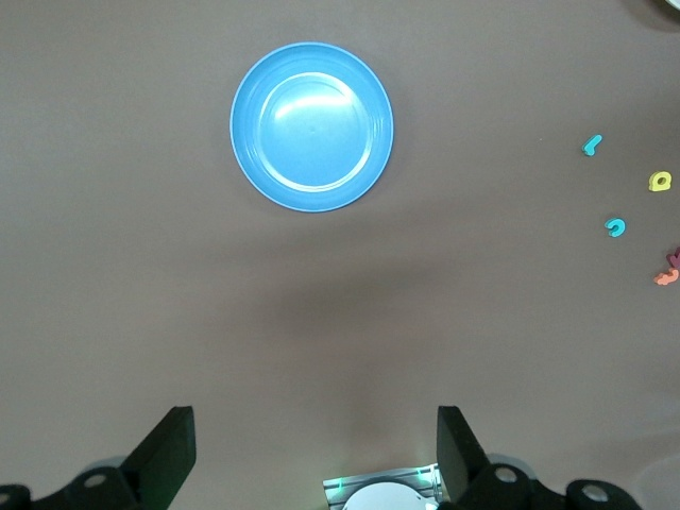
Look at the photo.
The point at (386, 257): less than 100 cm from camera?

Yes.

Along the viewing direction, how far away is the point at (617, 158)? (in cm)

Approx. 54.0 cm.

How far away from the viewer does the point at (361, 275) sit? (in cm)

Approx. 57.8 cm.

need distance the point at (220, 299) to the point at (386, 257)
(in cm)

Approx. 24.1 cm.

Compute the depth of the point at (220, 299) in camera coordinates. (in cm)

Approx. 58.3 cm.

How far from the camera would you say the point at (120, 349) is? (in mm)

Approx. 603 mm.

